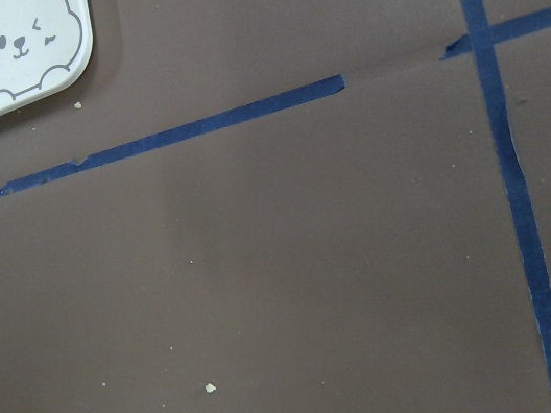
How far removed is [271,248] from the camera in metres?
0.29

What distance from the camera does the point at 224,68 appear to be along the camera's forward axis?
0.30 m

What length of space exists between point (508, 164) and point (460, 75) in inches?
2.06

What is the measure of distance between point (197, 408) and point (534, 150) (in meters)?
0.24

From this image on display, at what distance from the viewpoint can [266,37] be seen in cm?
29.5

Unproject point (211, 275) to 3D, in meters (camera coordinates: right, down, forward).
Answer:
(-0.040, 0.043, 0.299)

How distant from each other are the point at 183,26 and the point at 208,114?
0.06m

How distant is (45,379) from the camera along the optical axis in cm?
34.1

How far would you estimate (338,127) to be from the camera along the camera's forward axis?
27.6cm

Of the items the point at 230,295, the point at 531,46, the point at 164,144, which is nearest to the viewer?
the point at 531,46

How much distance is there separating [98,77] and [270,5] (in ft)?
0.44

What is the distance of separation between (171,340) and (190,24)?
0.673 feet

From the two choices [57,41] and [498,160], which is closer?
[498,160]

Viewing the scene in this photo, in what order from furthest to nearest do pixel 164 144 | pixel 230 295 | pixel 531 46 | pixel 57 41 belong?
pixel 57 41 → pixel 164 144 → pixel 230 295 → pixel 531 46

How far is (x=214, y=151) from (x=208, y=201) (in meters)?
0.03

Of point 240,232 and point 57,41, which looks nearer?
point 240,232

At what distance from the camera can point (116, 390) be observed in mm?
319

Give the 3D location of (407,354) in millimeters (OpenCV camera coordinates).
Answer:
(70, 78, 257)

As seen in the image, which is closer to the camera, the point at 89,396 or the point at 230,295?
the point at 230,295

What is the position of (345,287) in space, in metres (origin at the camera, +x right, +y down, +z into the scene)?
(0.039, 0.045, 0.270)

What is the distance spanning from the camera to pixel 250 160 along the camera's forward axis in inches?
11.59

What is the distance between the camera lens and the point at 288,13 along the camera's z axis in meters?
0.29

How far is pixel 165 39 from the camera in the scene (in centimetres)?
32.0
